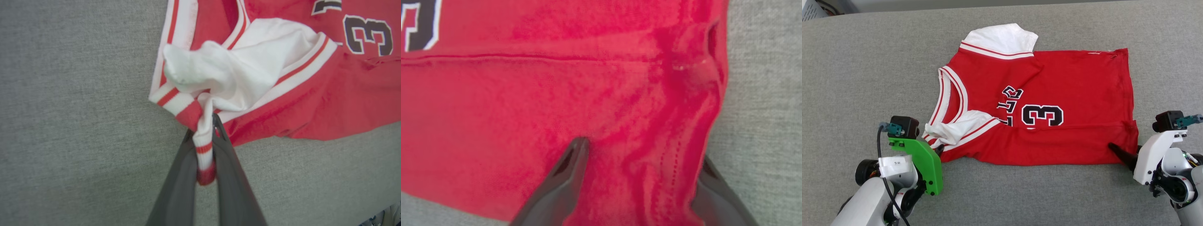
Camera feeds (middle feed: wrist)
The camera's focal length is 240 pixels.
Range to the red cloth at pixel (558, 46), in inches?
4.3 inches

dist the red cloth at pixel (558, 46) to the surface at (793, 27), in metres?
0.091 metres

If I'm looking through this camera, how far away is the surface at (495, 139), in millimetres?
125 millimetres

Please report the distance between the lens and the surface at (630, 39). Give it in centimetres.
9.5 centimetres

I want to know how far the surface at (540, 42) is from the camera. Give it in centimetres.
11.2 centimetres

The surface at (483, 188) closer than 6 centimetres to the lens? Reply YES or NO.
NO

